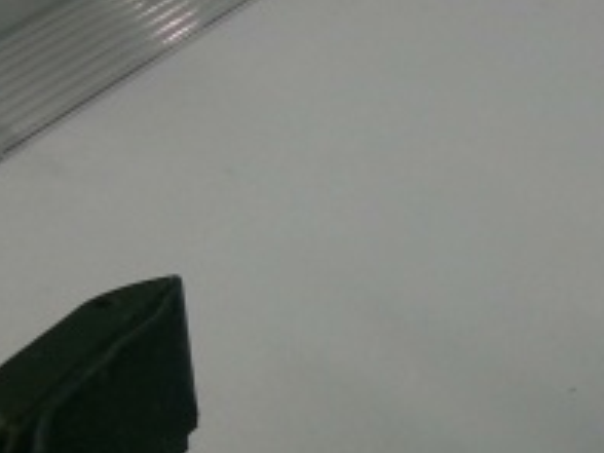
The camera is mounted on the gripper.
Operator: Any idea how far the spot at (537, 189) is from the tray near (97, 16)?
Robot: ~25.0 centimetres
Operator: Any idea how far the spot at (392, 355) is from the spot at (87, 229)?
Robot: ~12.8 centimetres
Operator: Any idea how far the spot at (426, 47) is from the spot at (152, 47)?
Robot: ~13.0 centimetres
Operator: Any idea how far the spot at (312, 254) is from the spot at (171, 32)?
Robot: ~16.7 centimetres
